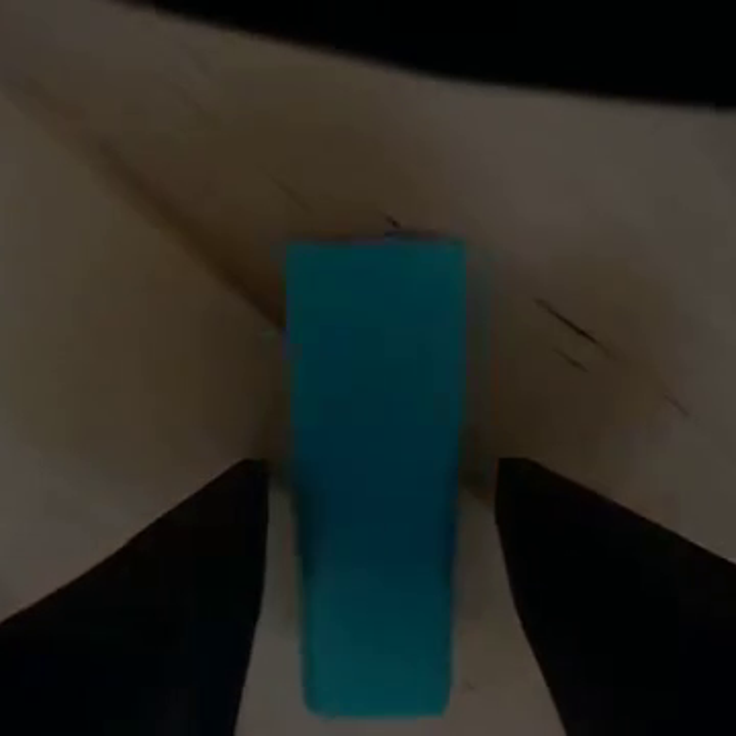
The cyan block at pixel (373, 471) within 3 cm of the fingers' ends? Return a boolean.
true
